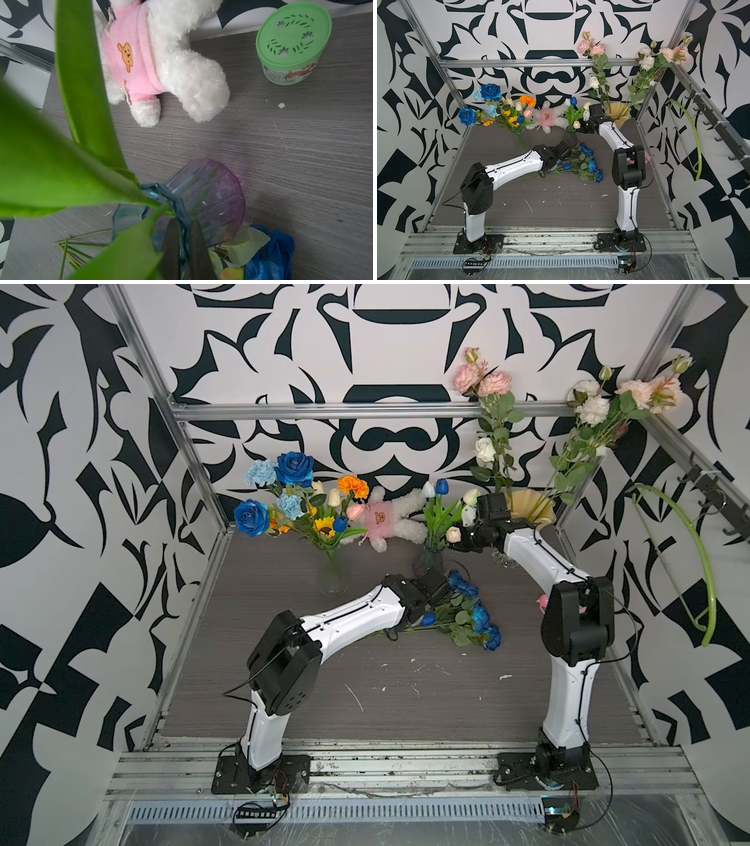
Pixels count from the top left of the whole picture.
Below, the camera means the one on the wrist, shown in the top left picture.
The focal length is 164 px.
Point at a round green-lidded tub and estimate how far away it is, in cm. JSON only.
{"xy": [293, 34], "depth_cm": 17.1}
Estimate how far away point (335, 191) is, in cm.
17.4
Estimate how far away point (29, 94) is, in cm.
57.3
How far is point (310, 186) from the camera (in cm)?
18.5
